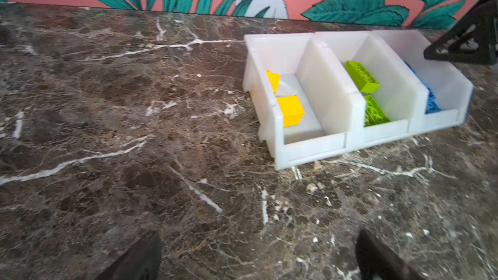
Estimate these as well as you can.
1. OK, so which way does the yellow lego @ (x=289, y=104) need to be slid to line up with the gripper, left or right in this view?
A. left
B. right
A
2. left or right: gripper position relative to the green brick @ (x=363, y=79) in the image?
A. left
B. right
A
